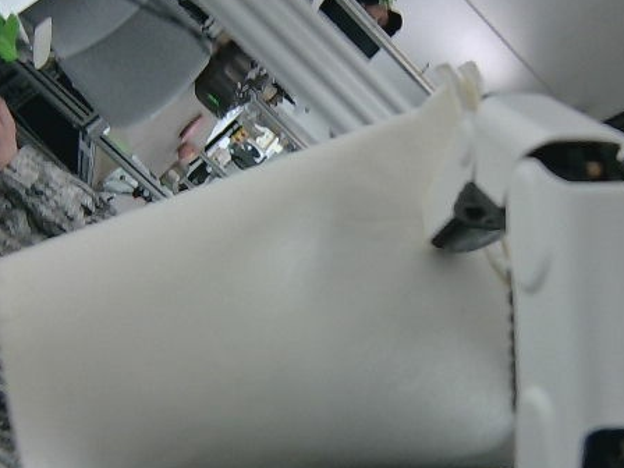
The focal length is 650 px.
Relative to the camera, the surface at [564, 144] sits at a depth of 97 mm.
From the viewpoint of this photo, the surface at [549, 233] is 91 mm away.
The photo places the surface at [440, 139] at a depth of 146 mm.
The estimated depth of the surface at [289, 426] from the camera is 164 mm.
From the look of it, the surface at [490, 107] is 110 mm from the camera.
Seen from the camera, of the surface at [195, 403] and the surface at [559, 445] the further one is the surface at [195, 403].
The Euclidean distance from the surface at [289, 426] to the surface at [440, 139] measures 81 mm.
